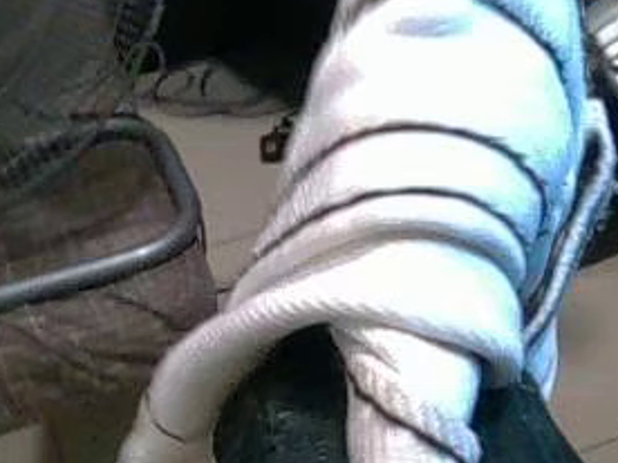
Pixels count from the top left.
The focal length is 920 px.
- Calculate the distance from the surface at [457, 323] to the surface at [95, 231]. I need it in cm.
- Straight line: 82.8 cm.
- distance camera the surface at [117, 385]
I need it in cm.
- 81.4 cm, roughly.
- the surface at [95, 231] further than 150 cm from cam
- no
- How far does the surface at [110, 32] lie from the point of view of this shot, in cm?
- Roughly 78.0 cm from the viewpoint.
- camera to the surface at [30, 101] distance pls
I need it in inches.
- About 31.2 in from the camera.
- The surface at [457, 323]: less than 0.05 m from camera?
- no
